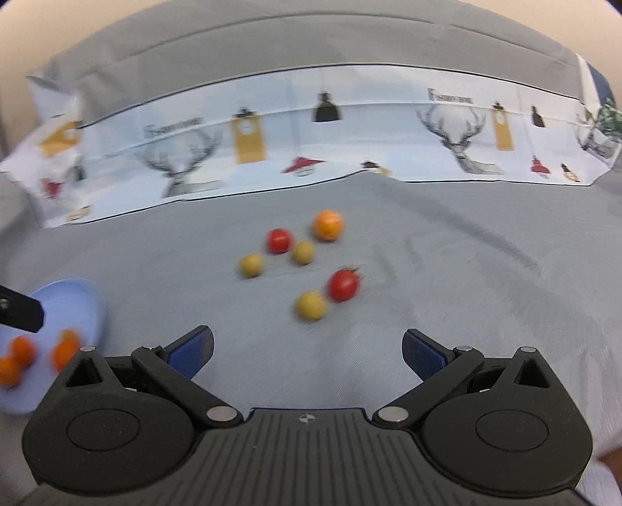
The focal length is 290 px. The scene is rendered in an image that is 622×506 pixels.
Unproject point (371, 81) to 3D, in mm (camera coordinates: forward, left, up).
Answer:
(505, -127, 368)

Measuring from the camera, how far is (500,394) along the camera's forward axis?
0.185 ft

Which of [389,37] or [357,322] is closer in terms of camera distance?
[357,322]

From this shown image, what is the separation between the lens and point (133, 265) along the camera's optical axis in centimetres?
34.5

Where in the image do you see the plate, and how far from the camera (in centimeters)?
(74, 300), 27.3 centimeters

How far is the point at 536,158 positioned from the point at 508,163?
0.414ft

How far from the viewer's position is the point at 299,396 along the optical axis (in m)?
0.203

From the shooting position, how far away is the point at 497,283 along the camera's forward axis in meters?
0.280

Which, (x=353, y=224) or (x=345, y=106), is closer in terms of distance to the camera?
(x=353, y=224)

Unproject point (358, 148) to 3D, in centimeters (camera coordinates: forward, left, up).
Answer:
(56.6, -10.3, 23.4)

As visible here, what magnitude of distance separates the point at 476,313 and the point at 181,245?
0.370 m

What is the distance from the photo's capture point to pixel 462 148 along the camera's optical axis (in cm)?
56.3

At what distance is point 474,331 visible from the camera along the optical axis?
0.774 feet

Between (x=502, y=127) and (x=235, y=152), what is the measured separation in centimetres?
64.1

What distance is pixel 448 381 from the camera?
2.70 inches

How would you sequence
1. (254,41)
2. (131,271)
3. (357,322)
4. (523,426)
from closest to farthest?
(523,426), (357,322), (131,271), (254,41)

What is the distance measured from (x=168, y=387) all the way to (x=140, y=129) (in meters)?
0.627

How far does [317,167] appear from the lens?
1.682ft
